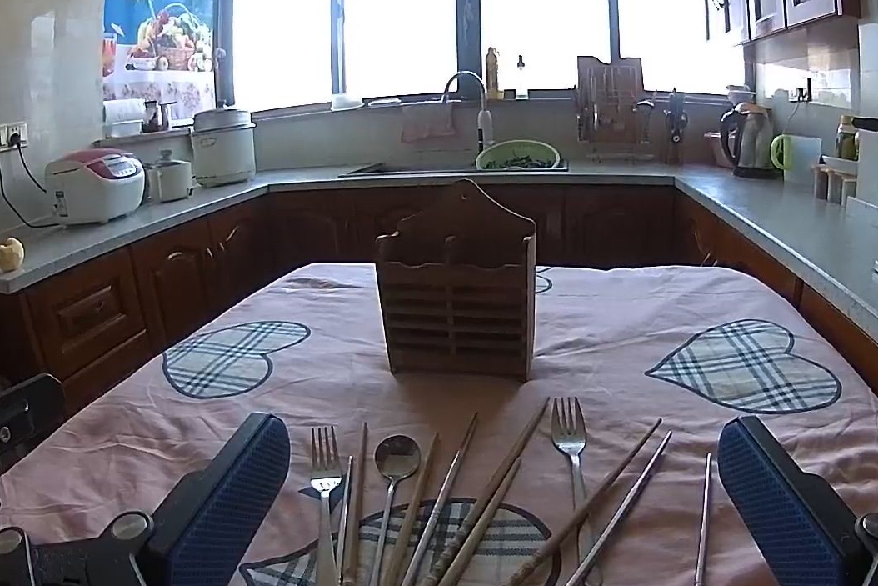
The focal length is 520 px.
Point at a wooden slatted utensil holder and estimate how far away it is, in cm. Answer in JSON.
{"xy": [459, 293], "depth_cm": 44.9}
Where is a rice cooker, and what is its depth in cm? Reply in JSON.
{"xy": [96, 188], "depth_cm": 102.9}
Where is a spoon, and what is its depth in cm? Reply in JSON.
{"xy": [393, 466], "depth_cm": 33.5}
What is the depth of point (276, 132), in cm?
210.1
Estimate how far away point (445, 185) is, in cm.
155.2
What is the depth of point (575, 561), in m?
0.26
